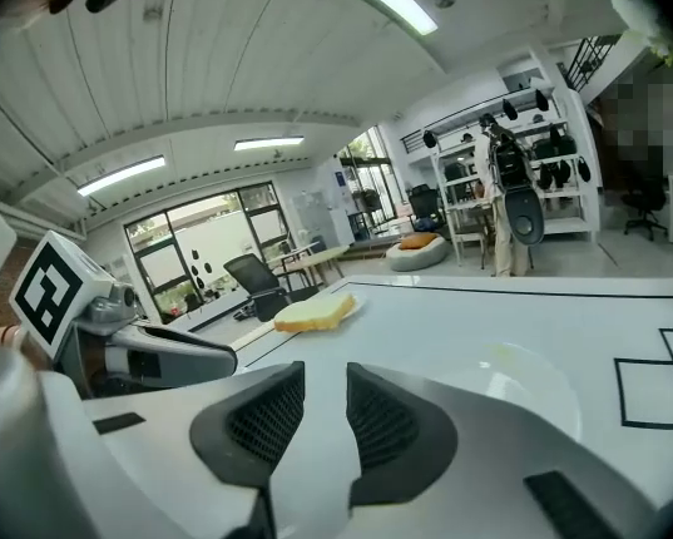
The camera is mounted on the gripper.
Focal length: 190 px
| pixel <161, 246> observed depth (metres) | 3.02 |
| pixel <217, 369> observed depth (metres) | 0.12 |
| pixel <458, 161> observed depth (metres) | 2.33 |
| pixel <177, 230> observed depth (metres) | 3.23 |
